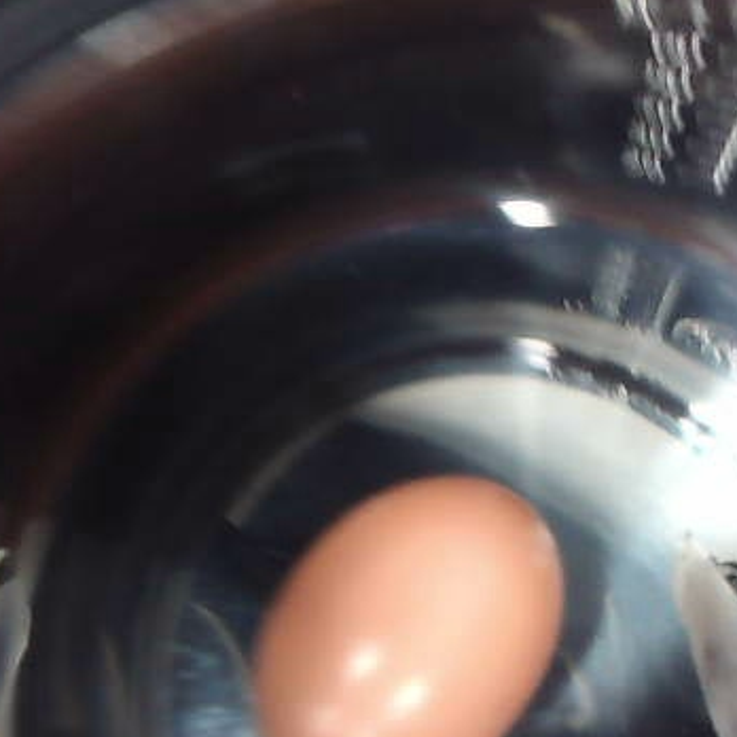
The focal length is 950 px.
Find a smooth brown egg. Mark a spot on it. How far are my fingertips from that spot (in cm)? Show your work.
Where the fingertips would meet: at (359, 579), depth ≈ 13.4 cm
Smooth brown egg: at (407, 636), depth ≈ 14.0 cm
Forward = object depth - fingertip depth = 14.0 - 13.4 = 0.6 cm
Right of the fingertips ≈ 0.7 cm
Down from the fingertips ≈ 1.0 cm
Total distance = sqrt(forward^2 + right^2 + down^2) = sqrt(0.6^2 + 0.7^2 + 1.0^2) = 1.4 cm
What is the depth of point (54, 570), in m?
0.178
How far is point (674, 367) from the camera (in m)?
0.192
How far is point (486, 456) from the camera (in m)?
0.207
